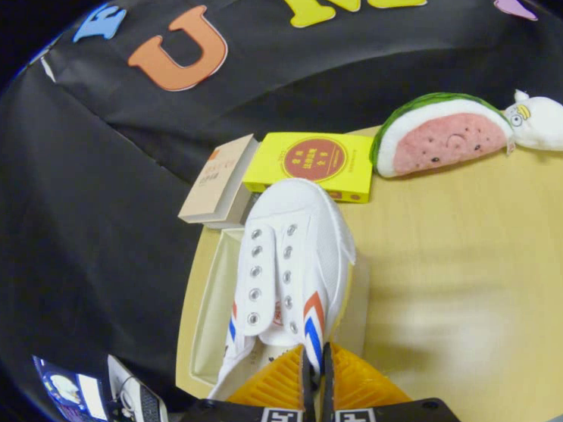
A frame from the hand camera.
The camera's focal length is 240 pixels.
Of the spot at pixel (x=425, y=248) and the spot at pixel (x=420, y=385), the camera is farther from the spot at pixel (x=425, y=248).
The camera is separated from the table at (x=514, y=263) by 22.6 centimetres.
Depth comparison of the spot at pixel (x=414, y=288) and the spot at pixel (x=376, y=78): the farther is the spot at pixel (x=376, y=78).
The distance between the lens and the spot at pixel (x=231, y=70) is 53.3 centimetres.
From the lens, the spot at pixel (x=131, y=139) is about 78.1 centimetres away.
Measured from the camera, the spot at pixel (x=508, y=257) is 23.7 centimetres away.
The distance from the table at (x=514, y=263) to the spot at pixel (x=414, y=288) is 17.2 centimetres.
